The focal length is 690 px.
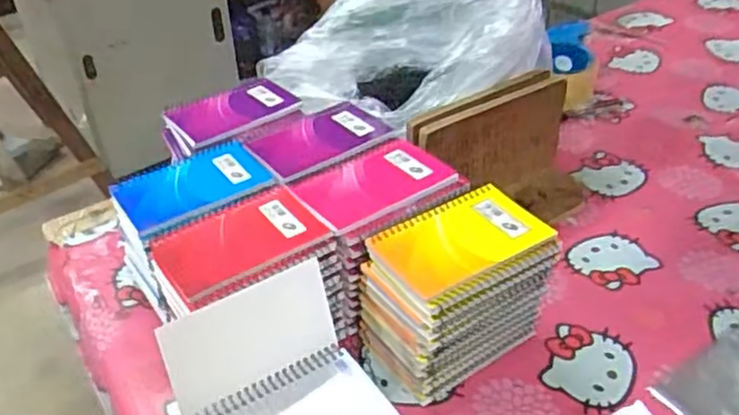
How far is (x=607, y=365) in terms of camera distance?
1.950 ft

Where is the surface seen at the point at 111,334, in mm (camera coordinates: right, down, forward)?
(-242, 120, 630)

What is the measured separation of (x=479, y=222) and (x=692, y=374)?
0.218m

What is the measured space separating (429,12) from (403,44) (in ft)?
0.166

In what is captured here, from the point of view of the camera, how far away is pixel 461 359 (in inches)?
22.07

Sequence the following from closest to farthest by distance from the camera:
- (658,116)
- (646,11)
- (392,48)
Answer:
(392,48)
(658,116)
(646,11)

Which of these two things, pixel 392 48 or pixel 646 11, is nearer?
pixel 392 48

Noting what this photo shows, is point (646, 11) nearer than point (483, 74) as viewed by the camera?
No

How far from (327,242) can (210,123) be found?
0.240 m

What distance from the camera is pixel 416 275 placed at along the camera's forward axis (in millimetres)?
525

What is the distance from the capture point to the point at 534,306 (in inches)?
23.24

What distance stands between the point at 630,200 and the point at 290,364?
1.459 feet

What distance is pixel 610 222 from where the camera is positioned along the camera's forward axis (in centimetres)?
73.6

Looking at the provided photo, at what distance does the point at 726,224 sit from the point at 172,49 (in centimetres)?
159.8

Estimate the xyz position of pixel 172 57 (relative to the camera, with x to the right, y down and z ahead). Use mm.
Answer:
(-571, -434, 1957)

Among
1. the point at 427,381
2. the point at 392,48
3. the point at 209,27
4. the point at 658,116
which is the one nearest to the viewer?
the point at 427,381

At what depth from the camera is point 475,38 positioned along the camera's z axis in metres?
0.707

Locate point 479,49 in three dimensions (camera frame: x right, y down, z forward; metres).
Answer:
(0.111, -0.161, 0.709)

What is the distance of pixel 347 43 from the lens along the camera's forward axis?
30.44 inches

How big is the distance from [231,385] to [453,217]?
0.729 feet

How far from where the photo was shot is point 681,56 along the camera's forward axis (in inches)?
40.23

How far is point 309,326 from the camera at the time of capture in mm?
521

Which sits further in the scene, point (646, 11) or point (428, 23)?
point (646, 11)
